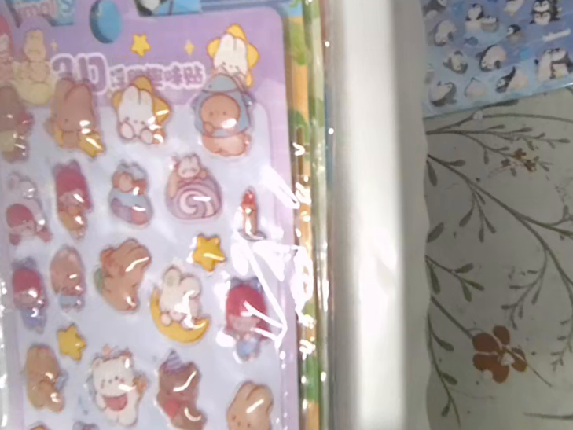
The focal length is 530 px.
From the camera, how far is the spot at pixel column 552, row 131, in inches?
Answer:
It's 7.3 in away.
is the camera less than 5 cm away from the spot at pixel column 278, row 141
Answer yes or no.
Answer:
no
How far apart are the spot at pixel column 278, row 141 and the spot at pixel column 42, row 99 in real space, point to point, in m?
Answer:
roughly 0.064 m
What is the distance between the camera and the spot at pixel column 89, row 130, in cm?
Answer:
Looks like 13.7 cm.
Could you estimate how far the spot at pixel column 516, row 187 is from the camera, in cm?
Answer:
The spot at pixel column 516, row 187 sits about 19.0 cm away.
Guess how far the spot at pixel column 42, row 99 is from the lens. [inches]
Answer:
That's 5.6 in.
